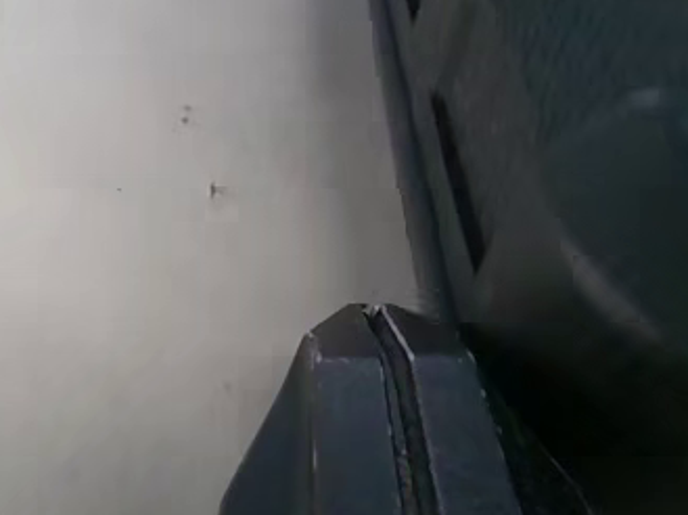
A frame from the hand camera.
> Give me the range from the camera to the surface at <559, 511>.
0.064 m from the camera.
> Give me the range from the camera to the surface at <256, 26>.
0.173 m from the camera.
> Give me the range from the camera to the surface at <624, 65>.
0.081 m from the camera.
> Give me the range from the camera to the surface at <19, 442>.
0.112 m from the camera.
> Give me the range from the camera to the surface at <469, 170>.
0.094 m from the camera.
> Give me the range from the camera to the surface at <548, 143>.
0.075 m from the camera.
